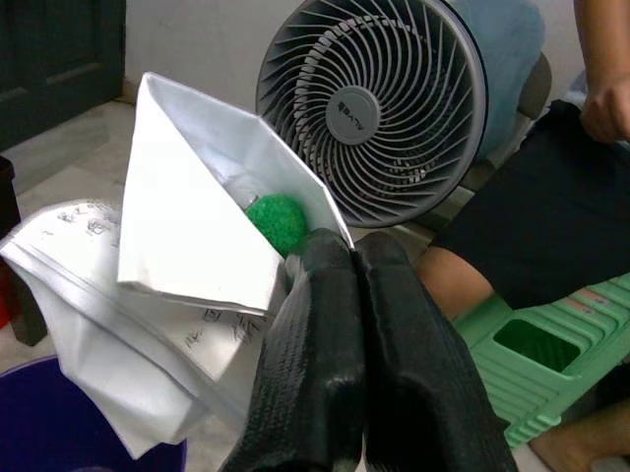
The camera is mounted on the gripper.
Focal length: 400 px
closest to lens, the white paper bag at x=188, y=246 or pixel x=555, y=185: The white paper bag at x=188, y=246
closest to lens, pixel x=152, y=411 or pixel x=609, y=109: Pixel x=152, y=411
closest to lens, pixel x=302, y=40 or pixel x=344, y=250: Pixel x=344, y=250
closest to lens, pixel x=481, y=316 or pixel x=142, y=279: Pixel x=142, y=279
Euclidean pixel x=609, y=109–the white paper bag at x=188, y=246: 67.6 cm
